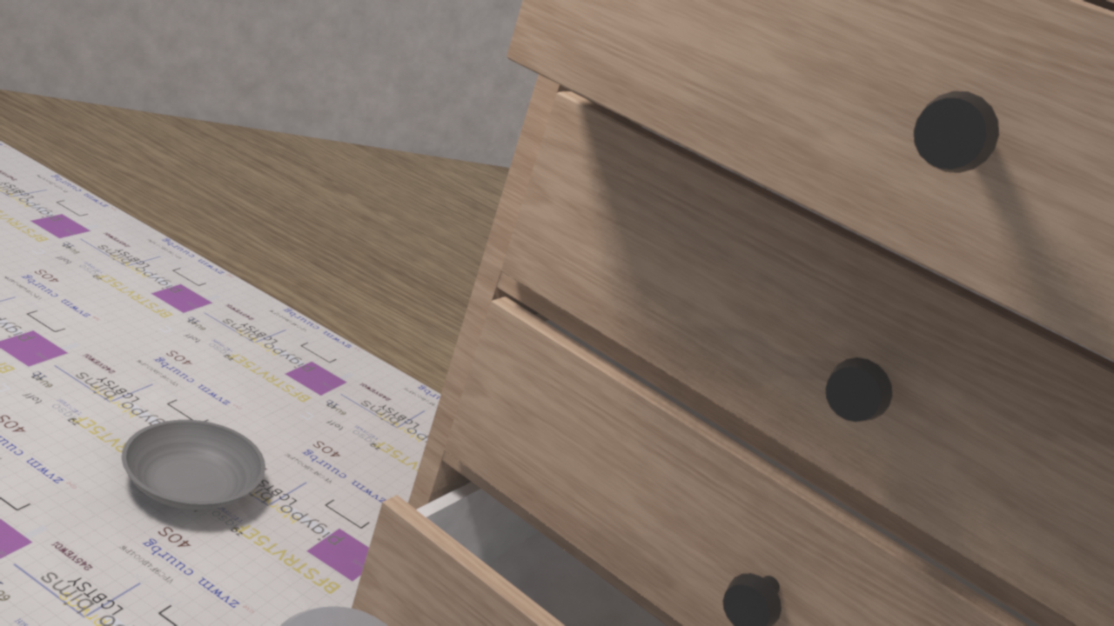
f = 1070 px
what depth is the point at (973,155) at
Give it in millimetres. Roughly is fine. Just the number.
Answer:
356
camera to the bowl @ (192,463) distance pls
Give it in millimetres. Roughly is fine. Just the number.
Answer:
761
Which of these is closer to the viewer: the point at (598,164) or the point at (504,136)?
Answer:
point at (598,164)
